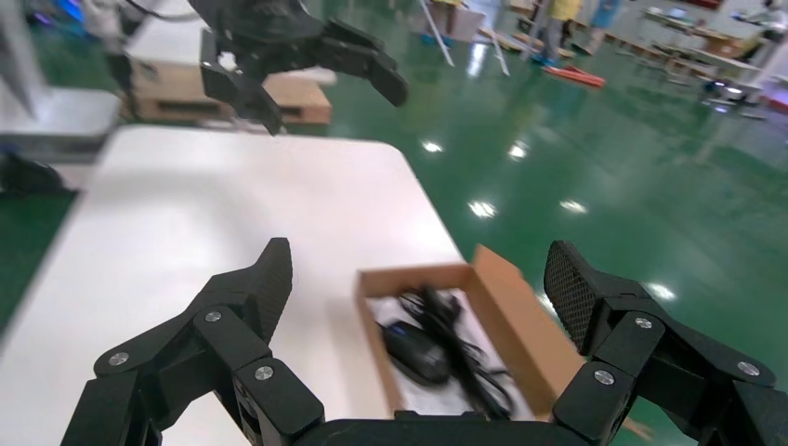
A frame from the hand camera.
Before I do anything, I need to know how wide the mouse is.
around 5.3 centimeters
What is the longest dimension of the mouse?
around 10.5 centimeters
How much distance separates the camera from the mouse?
around 48.3 centimeters
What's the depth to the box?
around 54.0 centimeters
